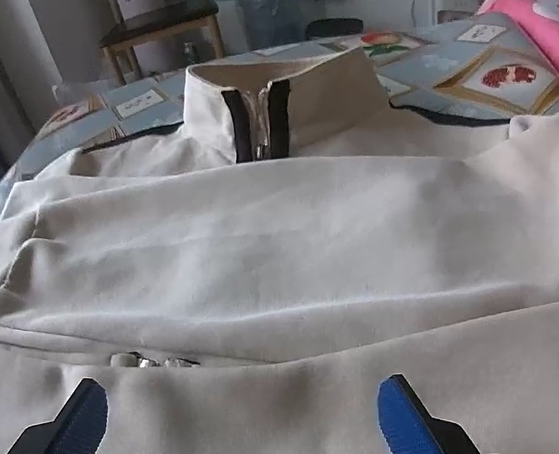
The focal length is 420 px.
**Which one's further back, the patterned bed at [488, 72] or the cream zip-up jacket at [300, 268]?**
It's the patterned bed.

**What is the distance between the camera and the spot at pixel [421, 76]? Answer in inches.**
Roughly 16.6 in from the viewpoint.

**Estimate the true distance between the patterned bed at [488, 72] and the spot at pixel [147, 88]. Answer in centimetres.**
Roughly 43.1 cm.

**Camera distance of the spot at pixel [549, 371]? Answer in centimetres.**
13.4 cm, roughly.

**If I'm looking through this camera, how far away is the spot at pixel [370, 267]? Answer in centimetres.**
21.1 cm or so.

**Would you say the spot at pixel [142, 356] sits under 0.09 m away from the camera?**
No.

